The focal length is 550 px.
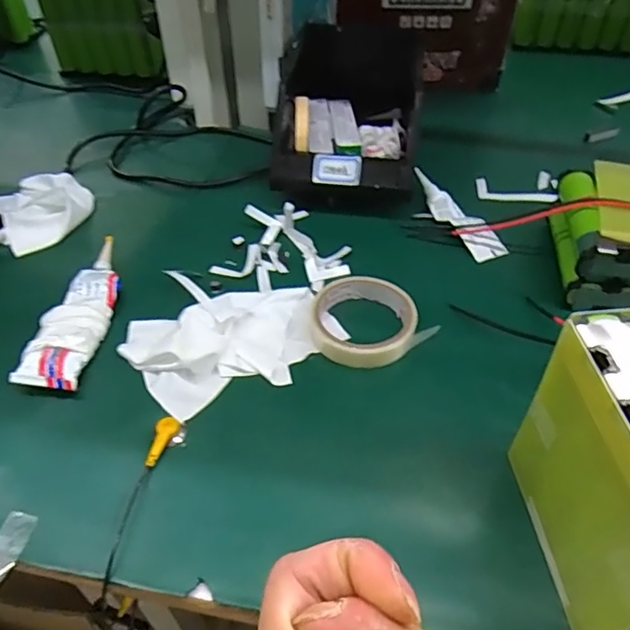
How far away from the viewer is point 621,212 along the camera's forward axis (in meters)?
0.49

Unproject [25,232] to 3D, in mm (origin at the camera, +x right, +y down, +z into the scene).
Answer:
(-302, -86, 577)

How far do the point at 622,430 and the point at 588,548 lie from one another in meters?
0.08

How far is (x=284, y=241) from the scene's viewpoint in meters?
0.58

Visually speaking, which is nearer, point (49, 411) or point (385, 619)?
point (385, 619)

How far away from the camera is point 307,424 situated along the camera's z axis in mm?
441

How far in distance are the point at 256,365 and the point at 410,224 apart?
0.817 ft

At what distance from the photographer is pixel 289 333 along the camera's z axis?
481mm

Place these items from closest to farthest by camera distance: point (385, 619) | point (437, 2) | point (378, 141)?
point (385, 619) < point (378, 141) < point (437, 2)

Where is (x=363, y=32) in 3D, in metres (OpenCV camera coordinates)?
(0.066, -0.388, 0.759)

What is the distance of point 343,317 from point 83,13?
67.1cm

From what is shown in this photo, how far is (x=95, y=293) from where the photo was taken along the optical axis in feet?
1.66

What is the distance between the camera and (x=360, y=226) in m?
0.59

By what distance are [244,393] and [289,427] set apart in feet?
0.15

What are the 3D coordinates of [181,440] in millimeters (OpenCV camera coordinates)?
(-102, 96, 422)

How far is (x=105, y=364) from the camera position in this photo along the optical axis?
45.8 cm

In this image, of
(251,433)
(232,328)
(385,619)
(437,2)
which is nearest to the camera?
(385,619)

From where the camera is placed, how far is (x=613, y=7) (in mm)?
845

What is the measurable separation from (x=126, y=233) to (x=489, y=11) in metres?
0.56

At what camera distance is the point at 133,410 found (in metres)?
0.44

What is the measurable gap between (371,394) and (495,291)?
0.17 meters

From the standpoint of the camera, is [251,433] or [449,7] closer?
[251,433]

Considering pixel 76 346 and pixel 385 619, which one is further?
pixel 76 346
